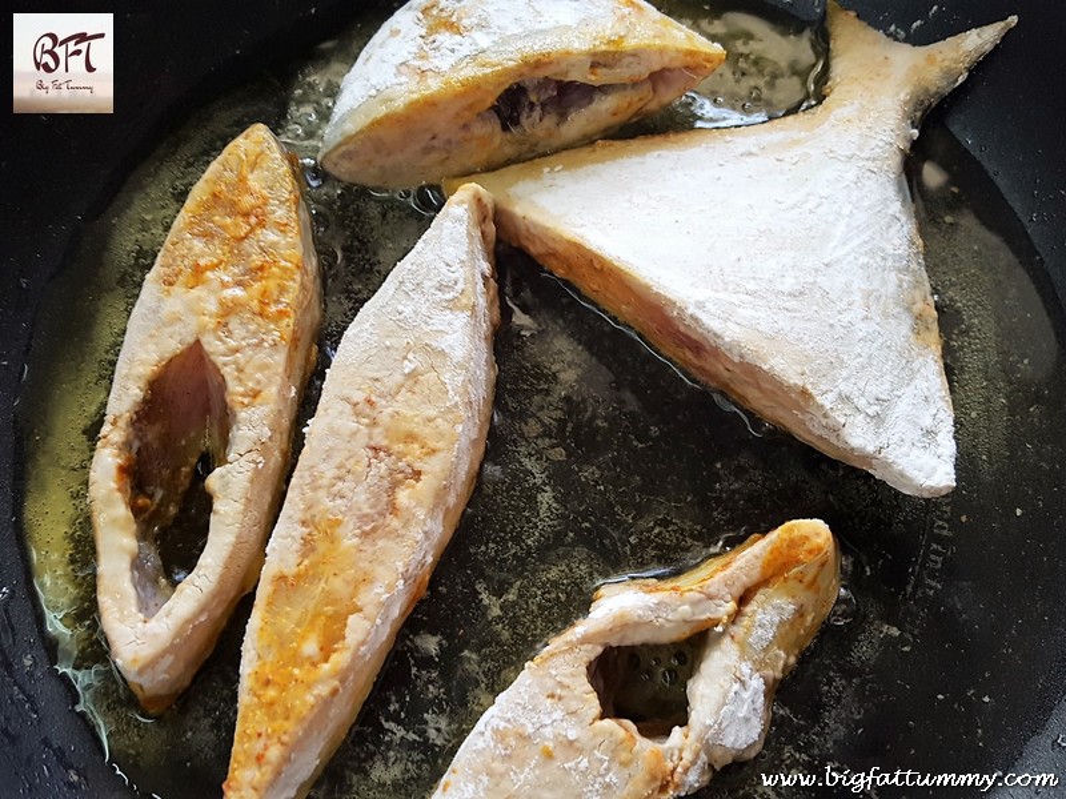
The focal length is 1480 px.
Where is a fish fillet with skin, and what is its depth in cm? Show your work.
Location: (201, 413)
Edges: (145, 709), (265, 129)
Size in pixels = √((265 - 145)² + (709 - 129)²) = 592 px
Actual size ≈ 13.0 cm
Distance = focal length · actual size / size in pixels = 1480 · 13.0 / 592 = 32.5 cm
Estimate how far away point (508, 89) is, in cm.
34.6
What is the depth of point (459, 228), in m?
0.328
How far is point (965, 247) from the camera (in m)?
0.361
